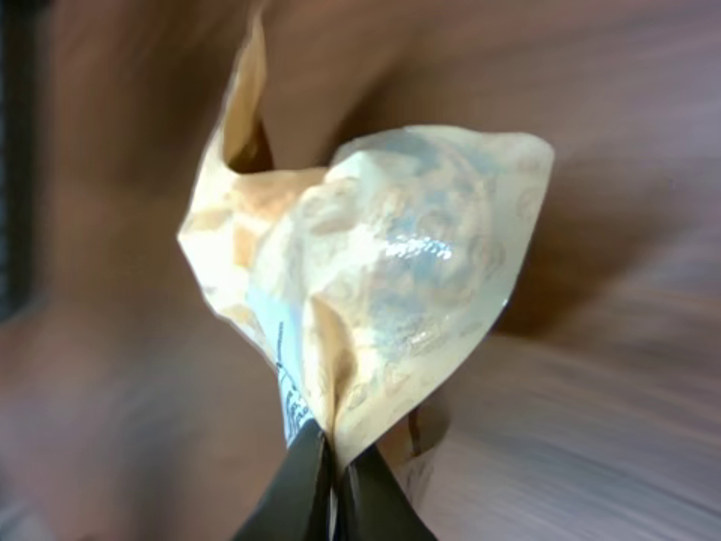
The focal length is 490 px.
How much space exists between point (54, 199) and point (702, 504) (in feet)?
1.647

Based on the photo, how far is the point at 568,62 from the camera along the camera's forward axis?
190mm

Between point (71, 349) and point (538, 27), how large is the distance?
448 millimetres

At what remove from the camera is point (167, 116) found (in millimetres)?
332

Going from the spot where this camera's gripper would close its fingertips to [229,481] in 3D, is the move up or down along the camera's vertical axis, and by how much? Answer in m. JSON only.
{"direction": "down", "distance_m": 0.106}

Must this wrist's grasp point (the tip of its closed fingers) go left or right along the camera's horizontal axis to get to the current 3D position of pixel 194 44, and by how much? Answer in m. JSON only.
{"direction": "left", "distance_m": 0.104}

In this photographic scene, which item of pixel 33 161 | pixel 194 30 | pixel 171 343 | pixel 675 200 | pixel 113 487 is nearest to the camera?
pixel 675 200

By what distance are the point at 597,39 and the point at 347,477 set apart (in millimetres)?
184

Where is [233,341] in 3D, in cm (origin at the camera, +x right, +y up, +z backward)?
(-8.1, -4.5, -30.7)

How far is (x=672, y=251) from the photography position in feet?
0.576

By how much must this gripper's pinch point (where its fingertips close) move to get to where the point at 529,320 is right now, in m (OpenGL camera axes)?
(0.075, 0.014, -0.109)

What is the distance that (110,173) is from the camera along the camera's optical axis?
0.378 meters

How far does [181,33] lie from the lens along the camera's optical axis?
31.9 centimetres

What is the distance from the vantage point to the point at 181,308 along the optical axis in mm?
336

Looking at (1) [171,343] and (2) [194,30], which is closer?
(2) [194,30]

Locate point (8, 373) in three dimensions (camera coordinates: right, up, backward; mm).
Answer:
(-399, -117, -527)

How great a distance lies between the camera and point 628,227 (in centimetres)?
18.2

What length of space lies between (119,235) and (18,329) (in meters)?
0.234

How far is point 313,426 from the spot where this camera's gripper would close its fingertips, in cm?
1.0

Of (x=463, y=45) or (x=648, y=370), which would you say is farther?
(x=463, y=45)

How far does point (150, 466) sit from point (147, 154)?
0.786ft

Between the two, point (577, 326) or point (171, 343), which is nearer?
point (577, 326)

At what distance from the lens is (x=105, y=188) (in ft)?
1.260

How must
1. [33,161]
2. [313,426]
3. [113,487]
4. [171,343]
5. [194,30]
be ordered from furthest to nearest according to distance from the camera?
1. [33,161]
2. [113,487]
3. [171,343]
4. [194,30]
5. [313,426]

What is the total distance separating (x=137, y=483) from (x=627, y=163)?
1.322 feet

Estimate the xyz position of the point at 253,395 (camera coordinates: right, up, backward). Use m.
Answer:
(-0.067, -0.078, -0.300)

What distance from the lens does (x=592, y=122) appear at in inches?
7.35
